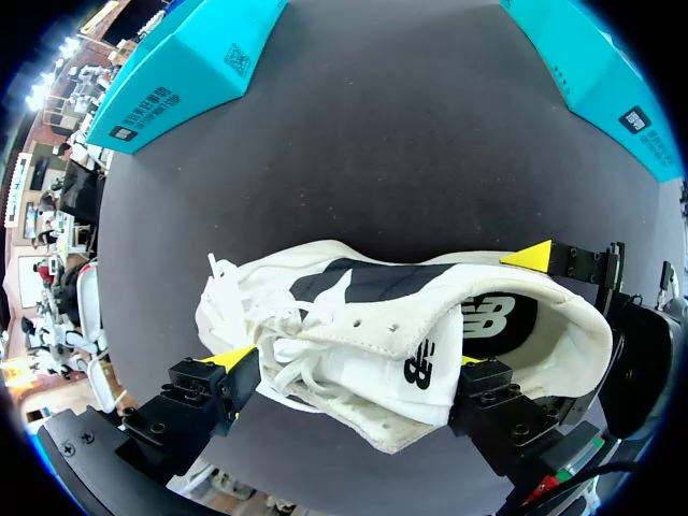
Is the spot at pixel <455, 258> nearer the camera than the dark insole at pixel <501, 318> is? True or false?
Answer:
False
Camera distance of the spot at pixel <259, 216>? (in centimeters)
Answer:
20.7 cm
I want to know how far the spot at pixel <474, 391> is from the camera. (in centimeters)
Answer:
6.1 cm
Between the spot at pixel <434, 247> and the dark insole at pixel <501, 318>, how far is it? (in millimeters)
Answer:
76 mm
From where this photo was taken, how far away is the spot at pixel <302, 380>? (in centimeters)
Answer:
9.8 cm
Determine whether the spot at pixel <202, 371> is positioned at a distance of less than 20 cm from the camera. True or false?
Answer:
True
